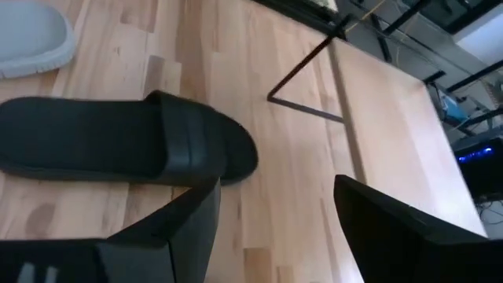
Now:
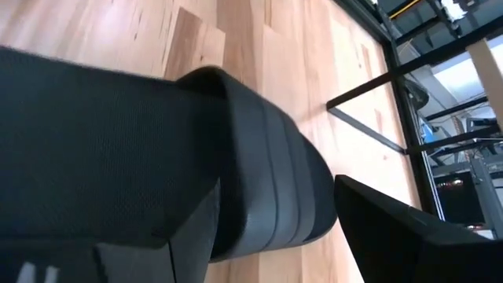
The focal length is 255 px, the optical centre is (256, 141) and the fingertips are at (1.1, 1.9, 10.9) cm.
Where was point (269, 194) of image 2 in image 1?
[185, 158]
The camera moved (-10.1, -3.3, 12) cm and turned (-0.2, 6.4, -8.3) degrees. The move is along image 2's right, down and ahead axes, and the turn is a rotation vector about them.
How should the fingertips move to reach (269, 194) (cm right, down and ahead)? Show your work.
Match in image 1: (185, 158)
Lens distortion: small
Corrected for the turn = (185, 158) rotated by (0.2, -6.4, 8.3) degrees = (152, 145)
Shift in x = 152 - 269 = -117 px
Pixels from centre = 152 - 256 = -104 px
Depth = (focal length × move right - pixels from centre × move ahead) / shift = (255 × (-10.1) - (-104) × 12) / (-117) = (-2575.5 - (-1248)) / (-117) = -1327.5 / (-117) = 11.3 cm
Right of the camera = (x - centre x) × depth / focal length = (269 - 256) × 11.3 / 255 = 0.6 cm
Down from the camera = (y - centre y) × depth / focal length = (194 - 141) × 11.3 / 255 = 2.3 cm
Offset = (right, down, depth) - fingertips = (0.6, 2.3, 11.3) - (1.1, 1.9, 10.9) = (-0.5, 0.4, 0.4) cm
Is that point where the fingertips would close? yes
